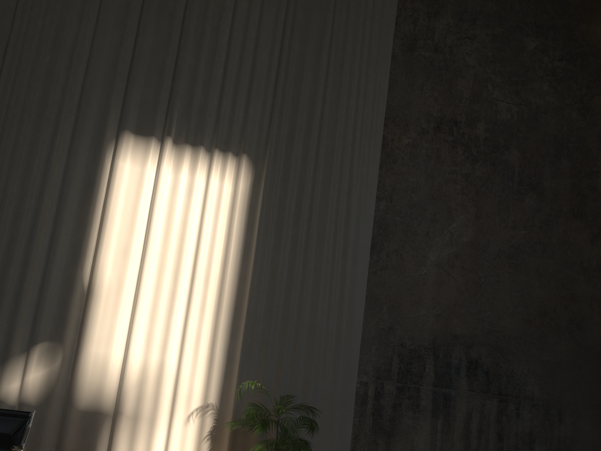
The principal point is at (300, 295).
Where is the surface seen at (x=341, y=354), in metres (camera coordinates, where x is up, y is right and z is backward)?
(-0.80, 0.56, -6.94)

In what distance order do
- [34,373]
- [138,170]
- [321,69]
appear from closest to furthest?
[34,373] < [138,170] < [321,69]

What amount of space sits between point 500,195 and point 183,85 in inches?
194

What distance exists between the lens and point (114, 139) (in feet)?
22.5

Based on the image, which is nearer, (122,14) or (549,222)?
(122,14)

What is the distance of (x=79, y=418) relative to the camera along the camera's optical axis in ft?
20.6

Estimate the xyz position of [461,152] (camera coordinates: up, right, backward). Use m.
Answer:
(2.18, 2.46, -7.87)

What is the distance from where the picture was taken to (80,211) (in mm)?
6611

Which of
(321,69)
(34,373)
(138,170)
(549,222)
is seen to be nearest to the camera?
(34,373)

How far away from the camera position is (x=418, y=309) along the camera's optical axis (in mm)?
7410

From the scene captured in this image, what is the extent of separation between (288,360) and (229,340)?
824 mm

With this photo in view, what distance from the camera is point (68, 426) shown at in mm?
6182

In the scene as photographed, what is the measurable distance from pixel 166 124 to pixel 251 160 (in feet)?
3.97

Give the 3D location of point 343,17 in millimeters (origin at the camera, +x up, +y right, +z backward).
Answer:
(4116, 639, -7642)

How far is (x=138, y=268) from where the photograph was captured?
21.9ft

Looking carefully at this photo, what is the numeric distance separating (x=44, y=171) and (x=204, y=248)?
225cm

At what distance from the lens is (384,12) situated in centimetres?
776

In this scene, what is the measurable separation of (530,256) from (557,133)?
6.94 feet

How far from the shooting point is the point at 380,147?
7484 millimetres

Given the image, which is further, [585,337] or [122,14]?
[585,337]

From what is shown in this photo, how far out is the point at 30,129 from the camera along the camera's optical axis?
6.65 meters

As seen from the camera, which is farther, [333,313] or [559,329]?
[559,329]

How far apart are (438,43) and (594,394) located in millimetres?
5868
